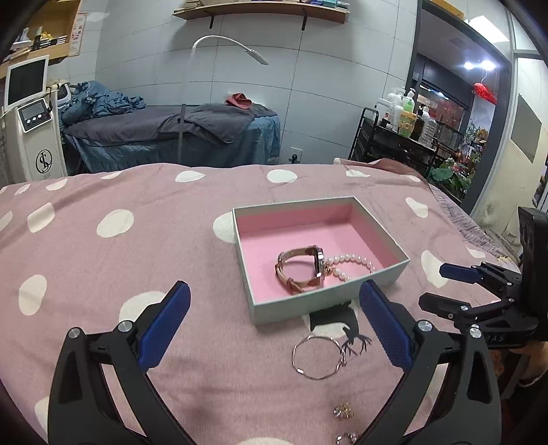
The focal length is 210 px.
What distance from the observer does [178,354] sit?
5.97 inches

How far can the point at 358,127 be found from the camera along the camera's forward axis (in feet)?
3.878

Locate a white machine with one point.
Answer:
(31,136)

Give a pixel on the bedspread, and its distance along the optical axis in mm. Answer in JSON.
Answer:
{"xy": [102, 274], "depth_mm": 195}

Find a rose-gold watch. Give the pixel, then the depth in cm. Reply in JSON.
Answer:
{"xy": [301, 270], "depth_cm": 26.8}

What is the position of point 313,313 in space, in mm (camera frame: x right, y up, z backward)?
(46, -104, -219)

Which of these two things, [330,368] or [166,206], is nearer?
[330,368]

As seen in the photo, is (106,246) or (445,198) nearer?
(106,246)

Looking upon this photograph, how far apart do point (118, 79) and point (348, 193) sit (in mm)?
2417

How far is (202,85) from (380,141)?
132.0cm

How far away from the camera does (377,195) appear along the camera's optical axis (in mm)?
427

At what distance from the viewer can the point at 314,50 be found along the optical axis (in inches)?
39.56

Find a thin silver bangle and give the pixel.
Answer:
(294, 354)

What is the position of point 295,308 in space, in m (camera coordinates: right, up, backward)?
(0.022, -0.088, -0.198)

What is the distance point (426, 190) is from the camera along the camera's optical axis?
48.7 centimetres

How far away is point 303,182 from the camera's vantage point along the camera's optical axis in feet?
1.466

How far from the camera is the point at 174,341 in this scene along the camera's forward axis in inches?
6.34

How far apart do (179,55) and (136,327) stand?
189.7 cm

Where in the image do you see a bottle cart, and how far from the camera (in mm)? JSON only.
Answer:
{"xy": [404, 136], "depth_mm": 765}

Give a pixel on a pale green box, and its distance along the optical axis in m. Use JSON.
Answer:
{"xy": [308, 307], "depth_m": 0.207}

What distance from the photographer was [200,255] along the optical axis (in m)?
0.262

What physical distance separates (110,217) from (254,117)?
812mm

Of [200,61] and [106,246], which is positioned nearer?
[106,246]
